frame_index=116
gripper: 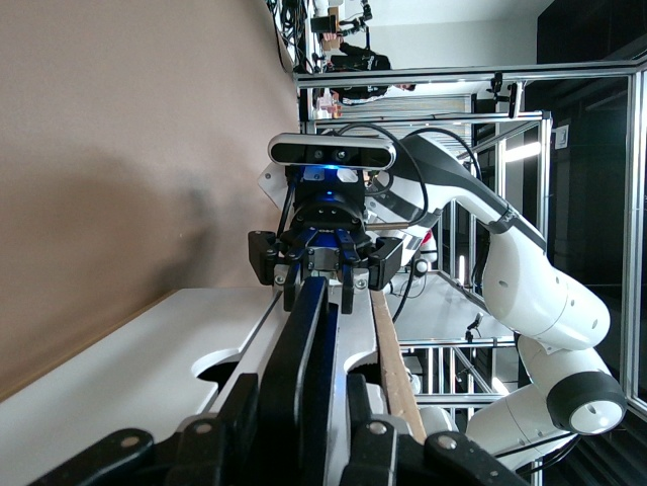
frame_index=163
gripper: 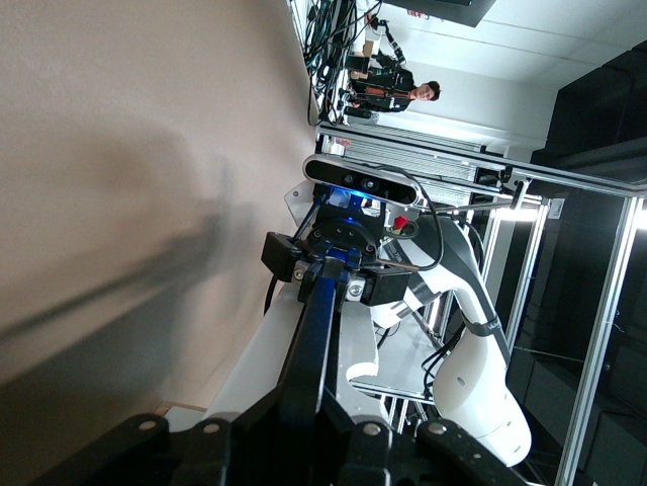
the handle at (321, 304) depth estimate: 190 millimeters
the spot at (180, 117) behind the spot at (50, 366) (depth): 105 millimeters
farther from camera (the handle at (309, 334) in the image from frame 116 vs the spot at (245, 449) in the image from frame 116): The handle at (309, 334) in the image from frame 116
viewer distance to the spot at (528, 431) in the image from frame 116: 658 millimeters
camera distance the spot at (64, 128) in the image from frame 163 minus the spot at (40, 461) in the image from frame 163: -33 millimeters
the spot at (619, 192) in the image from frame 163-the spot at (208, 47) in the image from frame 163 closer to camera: The spot at (208, 47) in the image from frame 163
